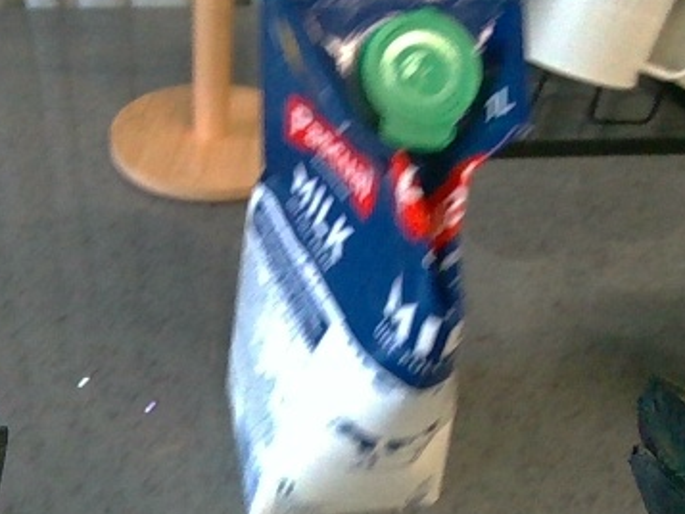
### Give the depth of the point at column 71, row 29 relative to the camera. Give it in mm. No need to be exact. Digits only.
602

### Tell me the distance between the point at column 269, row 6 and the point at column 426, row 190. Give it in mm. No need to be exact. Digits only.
65

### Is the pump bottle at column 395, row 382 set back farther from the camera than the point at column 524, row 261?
not found

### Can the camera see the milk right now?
yes

